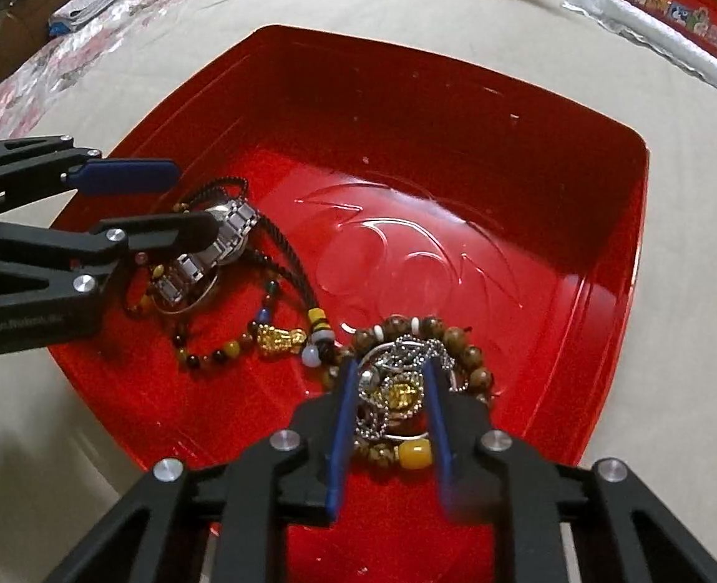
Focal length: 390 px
- How far does the camera sit from point (687, 253)?
Options: 108 mm | 180 mm
- 180 mm
- Between point (203, 203) and point (528, 31), what's closest to the camera?
Options: point (203, 203) | point (528, 31)
- point (203, 203)
- Let me know the depth of point (266, 104).
Options: 350 mm | 244 mm
- 244 mm
- How far from point (687, 253) is point (360, 128)?
Options: 235 mm | 331 mm
- 235 mm
- which is deeper point (360, 128) or point (236, 253)
Options: point (236, 253) | point (360, 128)
- point (360, 128)
- what is distance of point (564, 485) to the camera
Options: 541 mm | 135 mm | 67 mm | 270 mm
- 67 mm
